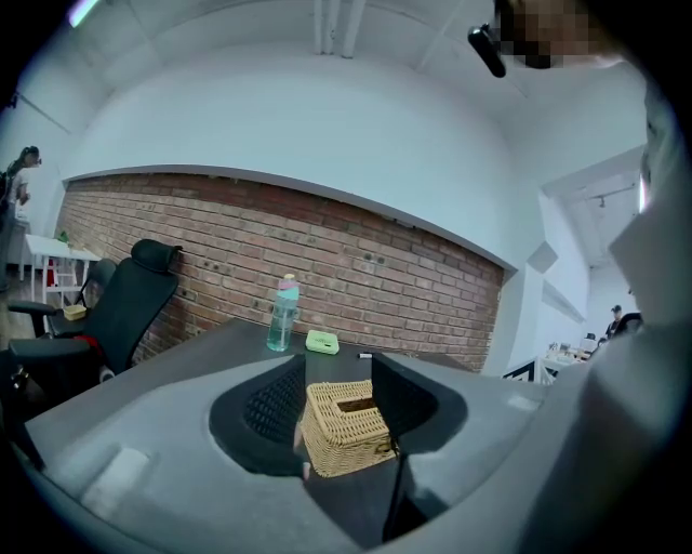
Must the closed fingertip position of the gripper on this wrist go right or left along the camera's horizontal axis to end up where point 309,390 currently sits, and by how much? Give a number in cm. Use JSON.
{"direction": "left", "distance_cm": 6.8}

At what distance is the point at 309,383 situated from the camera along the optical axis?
1.296 feet

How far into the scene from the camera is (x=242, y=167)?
59.4 centimetres

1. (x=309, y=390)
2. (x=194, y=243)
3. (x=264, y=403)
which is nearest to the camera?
(x=264, y=403)

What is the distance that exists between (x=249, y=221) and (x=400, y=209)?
29.16 inches

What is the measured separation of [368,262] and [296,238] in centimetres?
37.5

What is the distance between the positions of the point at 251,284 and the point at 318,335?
1.330 feet

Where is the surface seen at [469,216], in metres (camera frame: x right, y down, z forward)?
(0.729, -0.341, 0.783)

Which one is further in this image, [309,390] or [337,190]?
[337,190]

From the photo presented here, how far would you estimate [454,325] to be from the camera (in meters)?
0.91

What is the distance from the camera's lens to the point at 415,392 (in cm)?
6.8

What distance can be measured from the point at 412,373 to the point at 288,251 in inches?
30.15

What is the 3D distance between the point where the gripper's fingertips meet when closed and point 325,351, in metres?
0.56

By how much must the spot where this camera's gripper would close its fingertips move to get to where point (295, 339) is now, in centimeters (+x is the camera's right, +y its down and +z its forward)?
(-22.4, 22.9, 56.5)

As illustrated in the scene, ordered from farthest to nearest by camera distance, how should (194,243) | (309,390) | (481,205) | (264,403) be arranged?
(481,205) → (194,243) → (309,390) → (264,403)

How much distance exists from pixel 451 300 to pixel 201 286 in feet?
4.65

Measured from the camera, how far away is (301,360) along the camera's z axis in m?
0.10

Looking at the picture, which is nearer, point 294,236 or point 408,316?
point 294,236

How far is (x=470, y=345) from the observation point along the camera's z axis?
932 mm

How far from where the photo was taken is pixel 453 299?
90.6 centimetres

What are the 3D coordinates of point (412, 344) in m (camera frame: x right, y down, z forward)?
(0.388, 0.398, 0.851)

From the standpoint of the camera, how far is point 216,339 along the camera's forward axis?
0.45 metres

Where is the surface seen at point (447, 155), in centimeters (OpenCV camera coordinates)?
(63.2, -74.2, 77.2)

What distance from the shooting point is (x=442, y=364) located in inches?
27.89

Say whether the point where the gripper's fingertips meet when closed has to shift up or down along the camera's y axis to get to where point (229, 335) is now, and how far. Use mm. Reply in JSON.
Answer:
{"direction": "down", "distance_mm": 171}

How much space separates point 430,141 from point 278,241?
3.510 ft

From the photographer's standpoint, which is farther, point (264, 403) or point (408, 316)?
point (408, 316)
